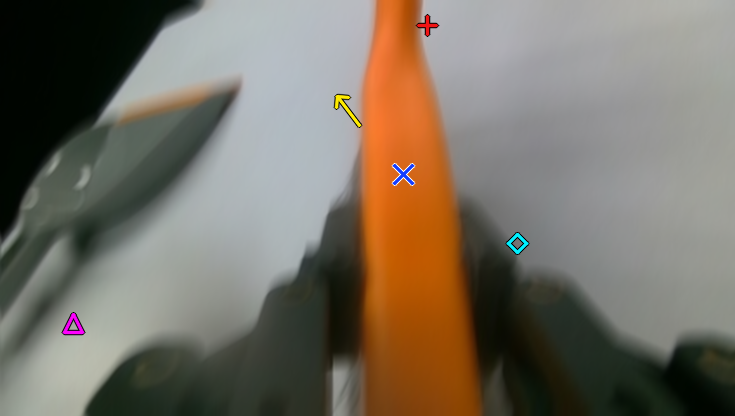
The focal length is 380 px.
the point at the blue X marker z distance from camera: 0.083 metres
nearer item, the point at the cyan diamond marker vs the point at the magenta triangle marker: The point at the cyan diamond marker
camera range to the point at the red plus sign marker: 0.220 metres
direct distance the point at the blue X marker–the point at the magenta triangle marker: 0.263 metres
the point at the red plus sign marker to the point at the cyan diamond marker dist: 0.150 metres
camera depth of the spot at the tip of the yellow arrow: 0.227 metres
